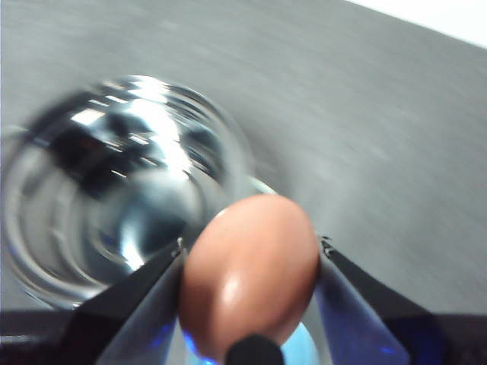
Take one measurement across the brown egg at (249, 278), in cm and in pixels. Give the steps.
Physical span ≈ 4.1 cm
Edge pixels: (186, 262), (311, 294)
Span in pixels = √((311 - 186)² + (294 - 262)²) = 129 px
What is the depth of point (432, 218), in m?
0.45
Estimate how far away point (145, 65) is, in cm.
54.1
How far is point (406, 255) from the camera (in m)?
0.43
